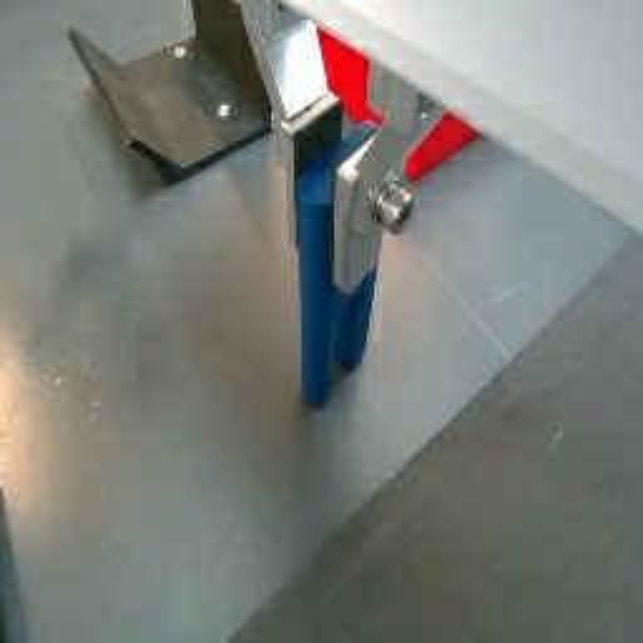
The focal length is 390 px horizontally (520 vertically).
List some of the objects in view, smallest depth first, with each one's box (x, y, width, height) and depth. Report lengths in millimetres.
- red plastic part: [319, 30, 161, 151], 296 mm
- black metal bracket: [70, 0, 201, 183], 303 mm

